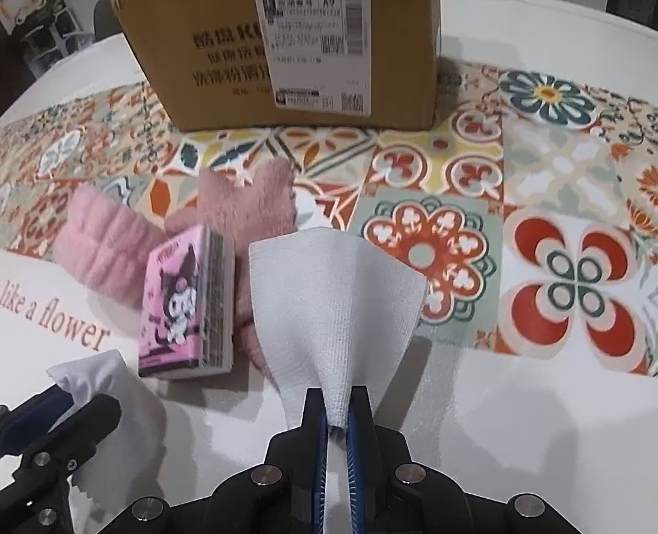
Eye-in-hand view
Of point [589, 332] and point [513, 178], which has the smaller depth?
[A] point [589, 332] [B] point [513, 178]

[A]

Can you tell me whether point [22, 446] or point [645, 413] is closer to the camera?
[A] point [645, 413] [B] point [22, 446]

[B]

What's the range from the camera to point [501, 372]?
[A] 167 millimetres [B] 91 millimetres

[A]

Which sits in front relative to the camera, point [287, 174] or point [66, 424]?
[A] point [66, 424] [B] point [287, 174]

[A]

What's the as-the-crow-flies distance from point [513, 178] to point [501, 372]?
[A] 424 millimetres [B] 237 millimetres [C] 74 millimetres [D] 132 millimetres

[D]

